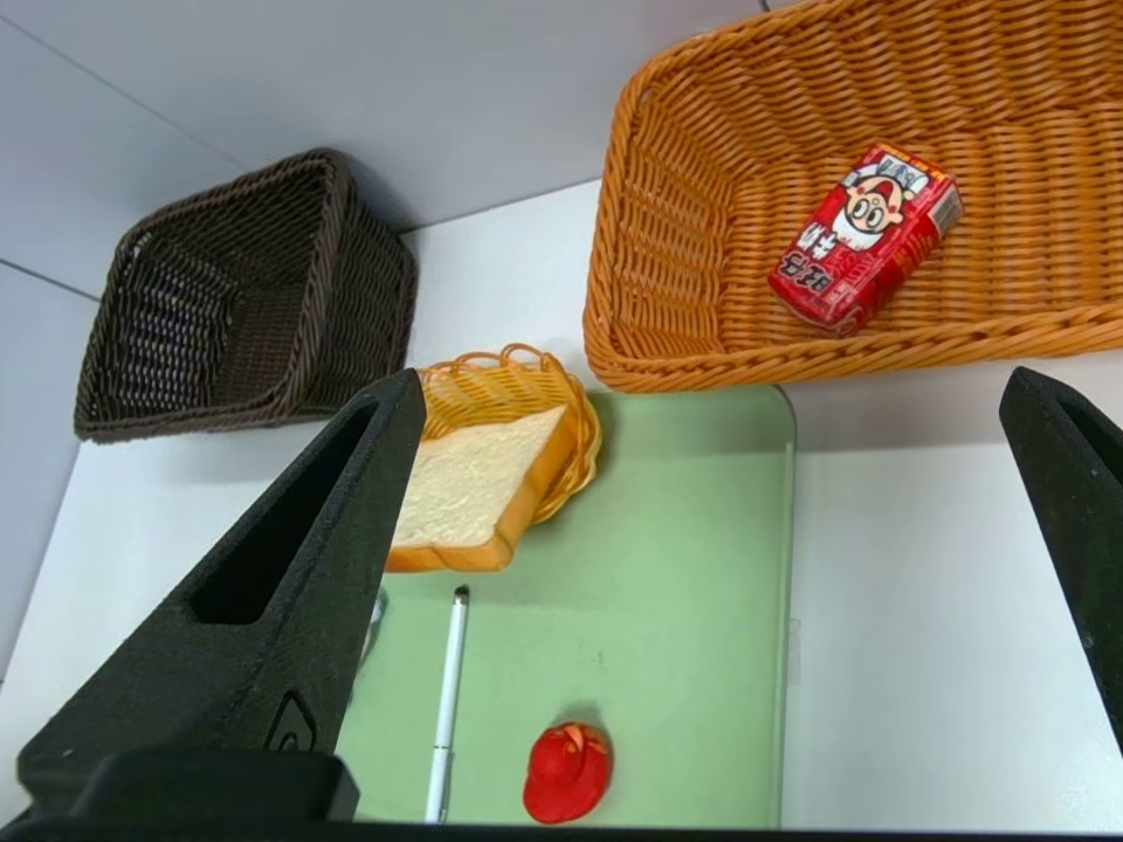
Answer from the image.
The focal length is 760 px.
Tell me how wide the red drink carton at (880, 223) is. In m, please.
Around 0.056 metres across.
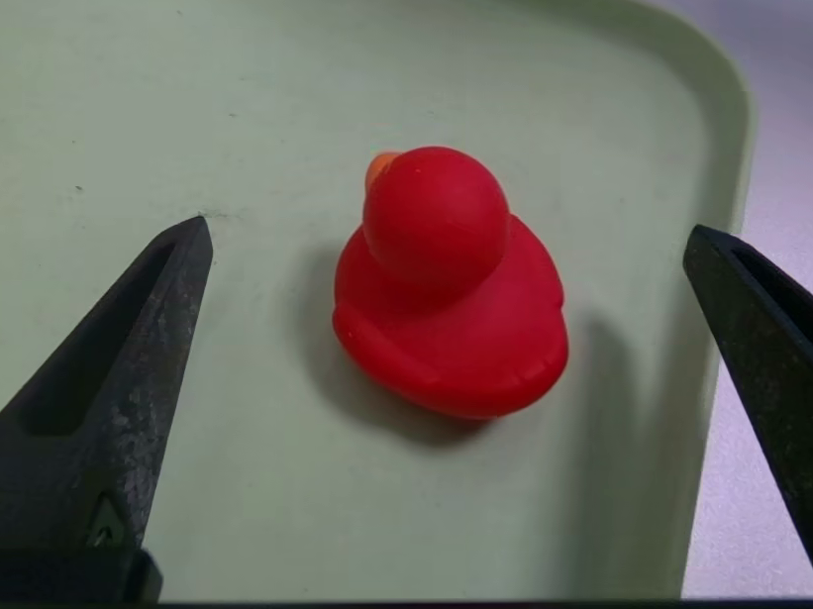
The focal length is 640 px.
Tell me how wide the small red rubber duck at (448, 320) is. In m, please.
Around 0.044 metres across.
